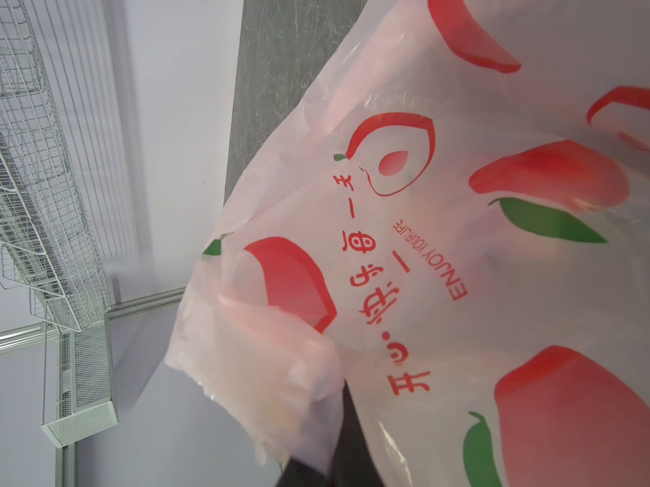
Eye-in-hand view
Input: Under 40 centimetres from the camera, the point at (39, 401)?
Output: Nope
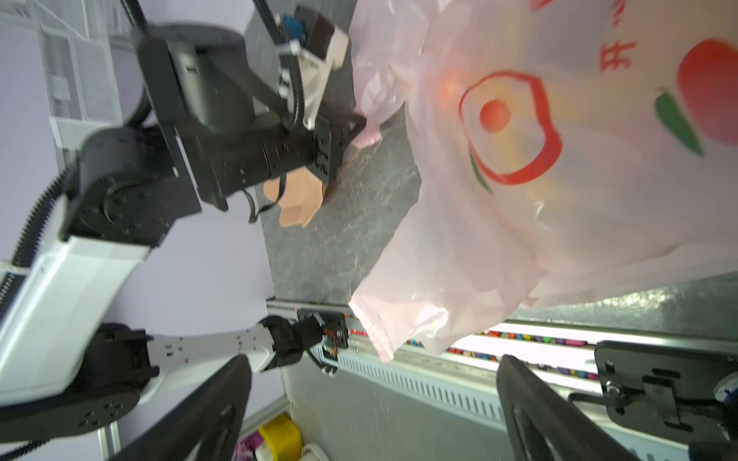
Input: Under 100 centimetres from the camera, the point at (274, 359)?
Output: Yep
